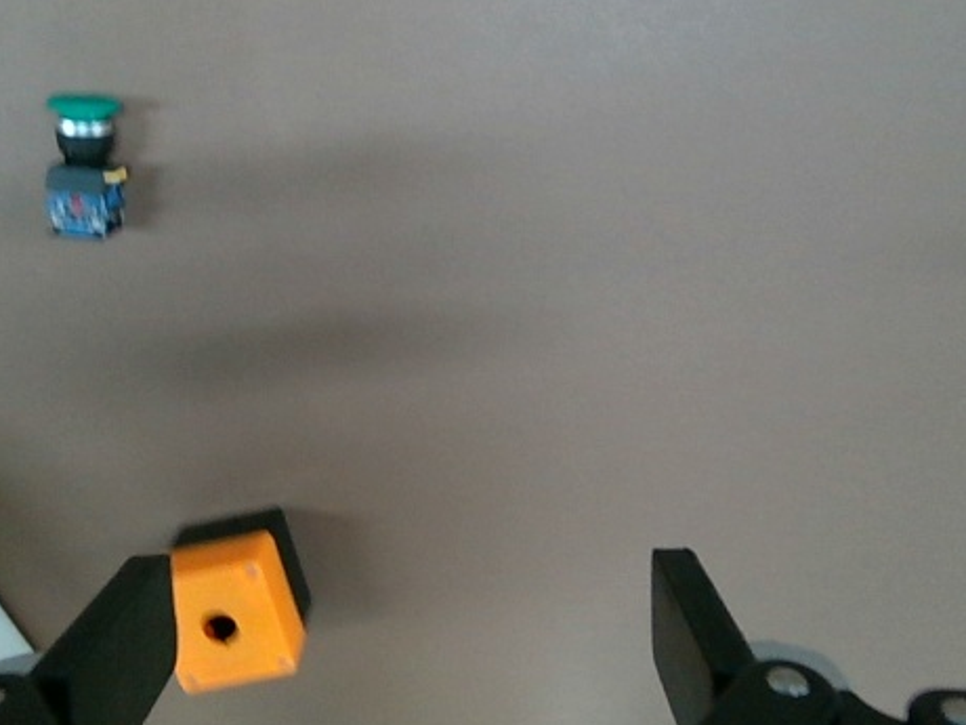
Sideways adjustment for the orange box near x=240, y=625?
left 12.1 centimetres
What's the approach distance from the fingertips to the orange box?
about 29.7 centimetres
Which direction, up or down in its own view, must the hand go to point right at the orange box?
down
